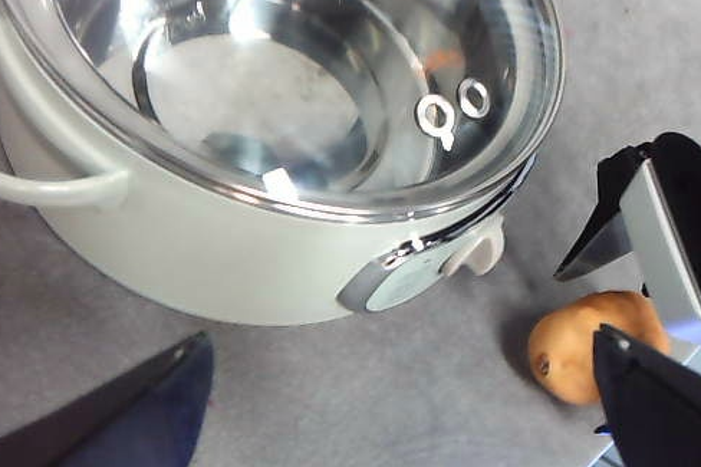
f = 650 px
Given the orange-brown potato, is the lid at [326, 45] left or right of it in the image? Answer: left
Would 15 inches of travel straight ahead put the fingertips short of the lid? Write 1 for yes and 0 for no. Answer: 0
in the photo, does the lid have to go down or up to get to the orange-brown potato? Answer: down
